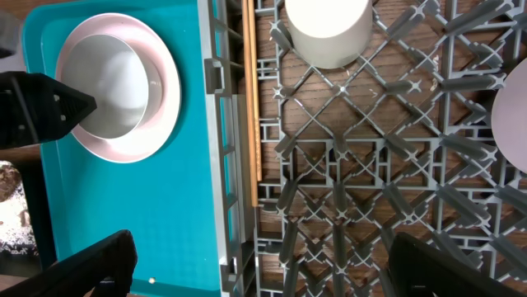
**With the picture turned half a revolution, where would the white cup at (330, 23) lie relative to the gripper, right or left?**
Left.

**Would shifting the gripper slightly leftward, as seen by the camera, bring it nearer to the white cup at (330, 23)?**
No.

